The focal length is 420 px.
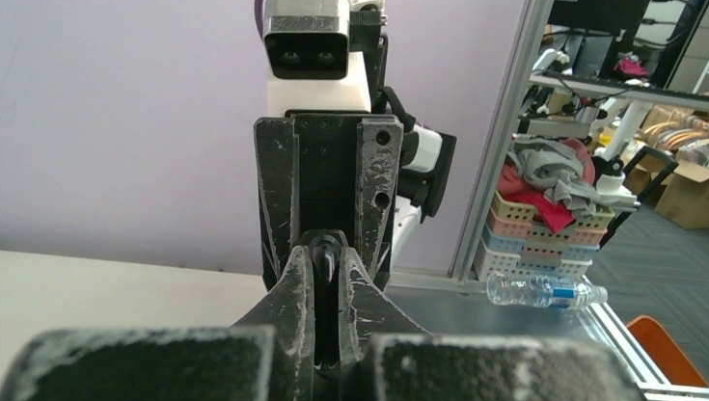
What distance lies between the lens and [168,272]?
30.27 inches

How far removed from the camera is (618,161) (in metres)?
1.182

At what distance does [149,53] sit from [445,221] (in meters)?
0.597

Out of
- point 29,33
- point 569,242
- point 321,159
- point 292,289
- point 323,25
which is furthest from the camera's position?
point 569,242

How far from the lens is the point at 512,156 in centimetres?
79.2

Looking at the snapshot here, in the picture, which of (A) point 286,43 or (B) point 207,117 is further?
(B) point 207,117

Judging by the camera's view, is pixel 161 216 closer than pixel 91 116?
No

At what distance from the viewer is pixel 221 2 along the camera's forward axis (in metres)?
0.622

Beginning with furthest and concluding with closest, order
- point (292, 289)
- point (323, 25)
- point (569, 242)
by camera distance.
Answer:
1. point (569, 242)
2. point (323, 25)
3. point (292, 289)

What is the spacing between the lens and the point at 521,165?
2.564ft

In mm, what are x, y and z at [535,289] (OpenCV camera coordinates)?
(337, 166, 783)

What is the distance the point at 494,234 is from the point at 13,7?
881 millimetres

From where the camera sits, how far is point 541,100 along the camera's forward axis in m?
0.862

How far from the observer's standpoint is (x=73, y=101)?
68.3 cm

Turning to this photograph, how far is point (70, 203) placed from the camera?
77.2cm

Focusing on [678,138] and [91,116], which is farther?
[678,138]

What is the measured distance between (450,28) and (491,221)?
1.152 feet

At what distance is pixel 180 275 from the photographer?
0.766 metres

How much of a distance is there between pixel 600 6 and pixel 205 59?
677mm

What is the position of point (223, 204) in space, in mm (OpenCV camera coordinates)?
(-252, 8, 785)

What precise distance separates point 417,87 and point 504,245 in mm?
340

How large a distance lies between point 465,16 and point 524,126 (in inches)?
11.33

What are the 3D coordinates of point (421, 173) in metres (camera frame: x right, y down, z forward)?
(0.090, -0.036, 0.574)
